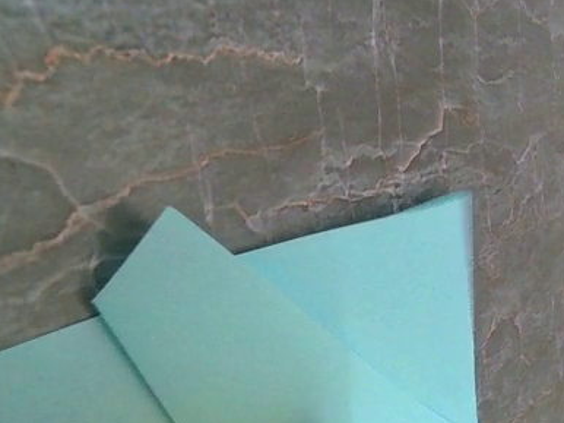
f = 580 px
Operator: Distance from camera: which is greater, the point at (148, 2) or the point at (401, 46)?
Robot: point at (401, 46)
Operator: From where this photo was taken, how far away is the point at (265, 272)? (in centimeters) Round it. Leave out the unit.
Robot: 8
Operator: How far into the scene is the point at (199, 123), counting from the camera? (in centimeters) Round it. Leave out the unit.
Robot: 7
